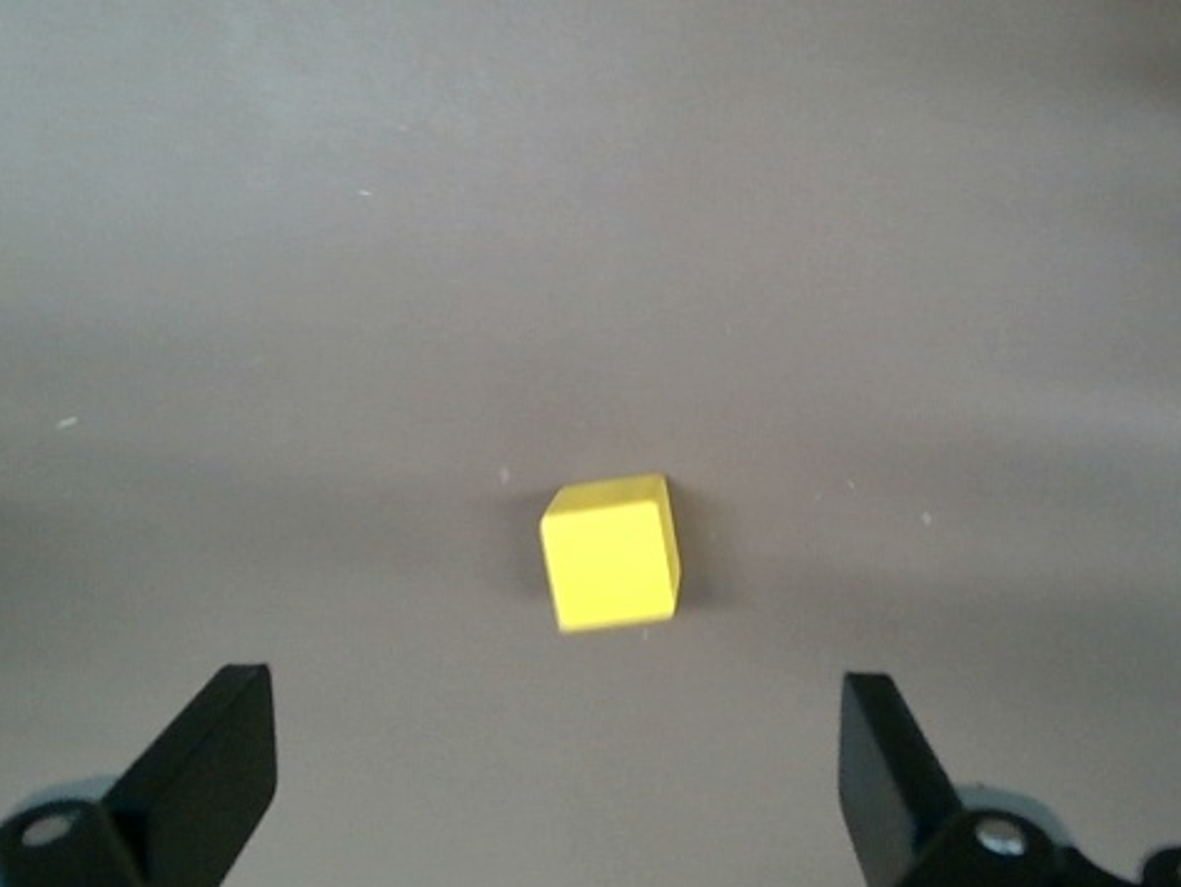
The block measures 55 millimeters across.
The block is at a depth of 399 millimeters.
